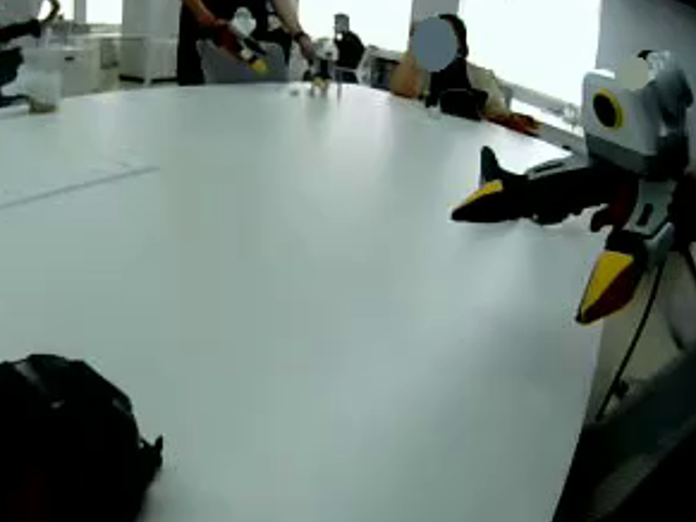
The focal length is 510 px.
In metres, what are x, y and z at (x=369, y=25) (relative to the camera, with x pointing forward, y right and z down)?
(5.808, 0.439, -2.887)

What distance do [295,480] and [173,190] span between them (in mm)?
431

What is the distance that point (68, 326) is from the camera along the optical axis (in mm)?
307

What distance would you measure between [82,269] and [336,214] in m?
0.315

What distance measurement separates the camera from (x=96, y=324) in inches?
12.58

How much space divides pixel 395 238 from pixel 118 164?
388mm

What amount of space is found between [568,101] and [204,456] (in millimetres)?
5657

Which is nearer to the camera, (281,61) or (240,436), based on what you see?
(240,436)

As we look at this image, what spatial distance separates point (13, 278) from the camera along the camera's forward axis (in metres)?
0.341

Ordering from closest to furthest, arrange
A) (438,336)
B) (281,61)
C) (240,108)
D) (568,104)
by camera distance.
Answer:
1. (438,336)
2. (240,108)
3. (281,61)
4. (568,104)

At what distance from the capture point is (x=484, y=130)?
157.1 centimetres

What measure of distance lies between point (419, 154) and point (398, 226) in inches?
17.84

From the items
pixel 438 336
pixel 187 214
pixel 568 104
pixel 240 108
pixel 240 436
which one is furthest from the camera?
pixel 568 104

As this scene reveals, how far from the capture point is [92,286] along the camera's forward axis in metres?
0.361

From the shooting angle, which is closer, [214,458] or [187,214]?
[214,458]

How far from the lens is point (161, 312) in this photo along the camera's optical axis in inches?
13.77

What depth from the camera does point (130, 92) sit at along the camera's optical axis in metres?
1.197

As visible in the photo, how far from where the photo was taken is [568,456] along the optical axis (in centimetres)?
31.1

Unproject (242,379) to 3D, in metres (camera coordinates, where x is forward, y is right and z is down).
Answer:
(0.308, -0.065, 0.075)

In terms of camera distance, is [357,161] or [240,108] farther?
[240,108]

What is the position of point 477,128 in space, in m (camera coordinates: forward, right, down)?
(1.590, 0.444, -0.429)

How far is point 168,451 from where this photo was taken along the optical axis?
0.790ft

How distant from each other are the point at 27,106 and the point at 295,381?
101.4 cm
